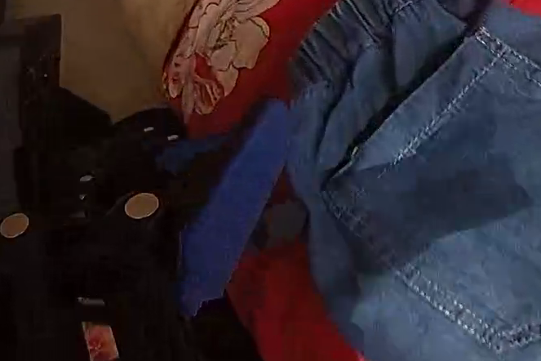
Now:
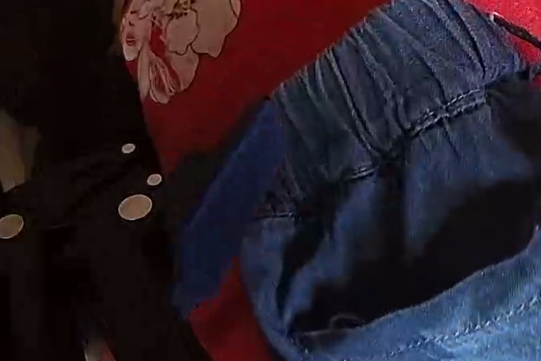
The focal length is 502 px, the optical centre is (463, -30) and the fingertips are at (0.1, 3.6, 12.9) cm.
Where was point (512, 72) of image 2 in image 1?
out of view
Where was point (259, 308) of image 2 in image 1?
[301, 163]
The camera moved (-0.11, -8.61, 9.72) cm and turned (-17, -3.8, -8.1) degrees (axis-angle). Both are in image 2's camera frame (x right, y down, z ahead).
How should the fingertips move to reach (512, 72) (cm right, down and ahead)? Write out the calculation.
Same point in image 1: out of view, so can't triangulate
Depth ≈ 12.5 cm
Right of the camera = (x - centre x) · depth / focal length = (512 - 463) · 12.5 / 502 = 1.2 cm
Down from the camera = (y - centre y) · depth / focal length = (72 - (-30)) · 12.5 / 502 = 2.5 cm
Offset = (right, down, depth) - fingertips = (1.2, 2.5, 12.5) - (0.1, 3.6, 12.9) = (1.1, -1.1, -0.4) cm
Would closing now pinch that exact spot? maybe
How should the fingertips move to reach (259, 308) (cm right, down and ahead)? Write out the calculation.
Same point in image 1: (301, 163)
Lens distortion: too large to triangulate
Depth ≈ 11.0 cm
Right of the camera ≈ -5.8 cm
Down from the camera ≈ 9.6 cm
Offset = (right, down, depth) - fingertips = (-5.8, 9.6, 11.0) - (0.1, 3.6, 12.9) = (-5.9, 6.0, -1.9) cm
Would closing now pinch that exact spot? no
